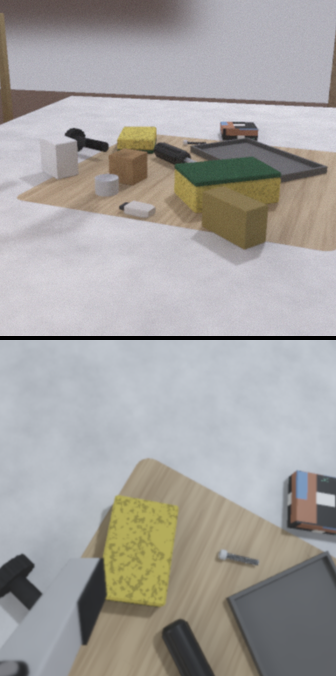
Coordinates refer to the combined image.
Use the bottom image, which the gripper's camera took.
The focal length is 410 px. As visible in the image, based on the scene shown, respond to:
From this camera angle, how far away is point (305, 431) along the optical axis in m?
0.447

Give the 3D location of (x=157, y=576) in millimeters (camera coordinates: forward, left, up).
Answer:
(355, 8, -58)

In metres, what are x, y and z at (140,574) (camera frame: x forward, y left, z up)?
(0.354, 0.023, -0.056)

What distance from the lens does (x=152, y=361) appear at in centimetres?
43.9

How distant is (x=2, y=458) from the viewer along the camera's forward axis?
387mm

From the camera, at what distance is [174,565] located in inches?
15.14

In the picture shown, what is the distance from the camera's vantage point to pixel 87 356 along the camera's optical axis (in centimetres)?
42.9

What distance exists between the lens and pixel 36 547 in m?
0.371

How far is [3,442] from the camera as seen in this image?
39.1 cm

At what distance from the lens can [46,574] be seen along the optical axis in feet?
1.203
